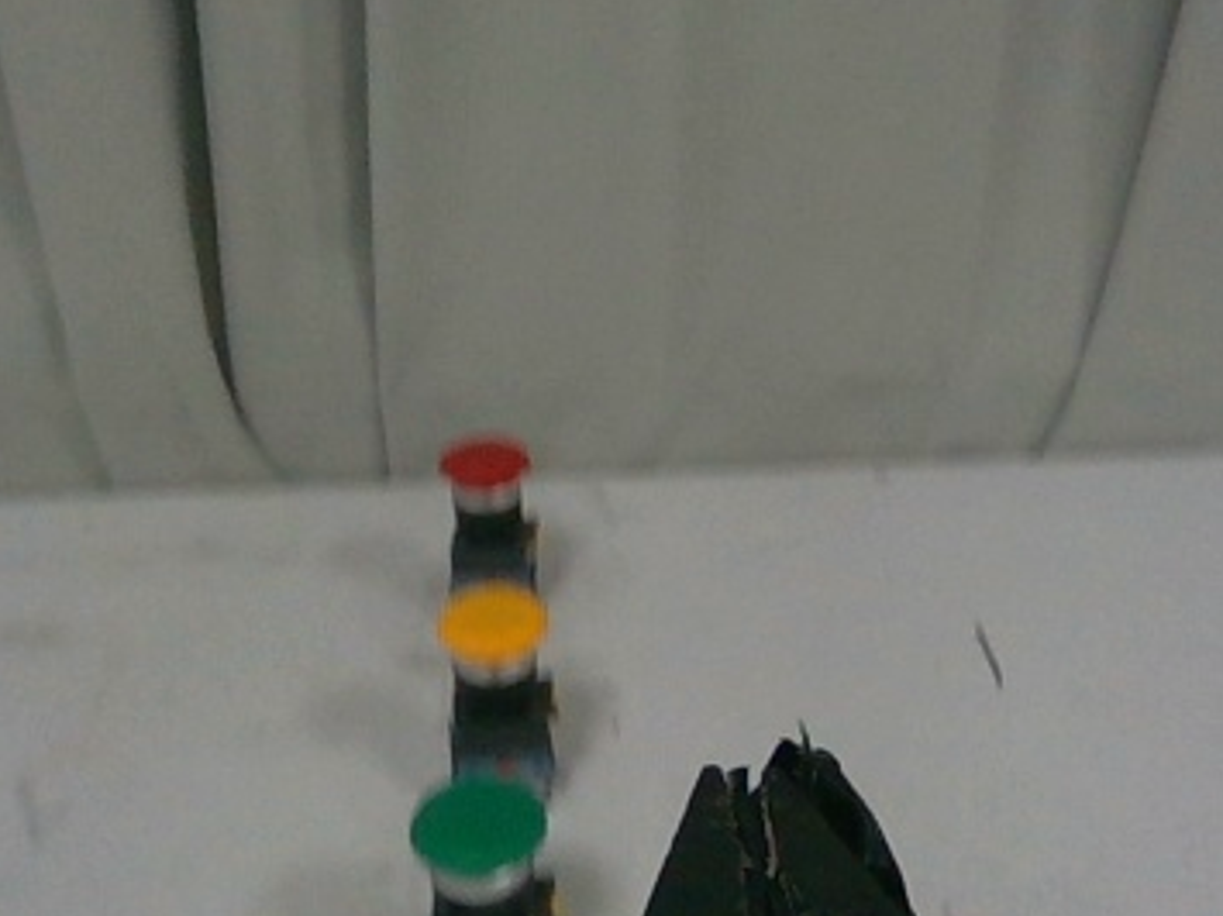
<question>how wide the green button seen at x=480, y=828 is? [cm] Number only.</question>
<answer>3.6</answer>
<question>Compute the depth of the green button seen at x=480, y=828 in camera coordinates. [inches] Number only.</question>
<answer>14.9</answer>
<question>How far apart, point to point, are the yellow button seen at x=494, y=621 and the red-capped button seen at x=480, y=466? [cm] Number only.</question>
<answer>11.1</answer>
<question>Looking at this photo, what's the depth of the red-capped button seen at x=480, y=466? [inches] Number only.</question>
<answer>22.0</answer>
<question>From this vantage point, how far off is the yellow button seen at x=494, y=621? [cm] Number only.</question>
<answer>46.3</answer>
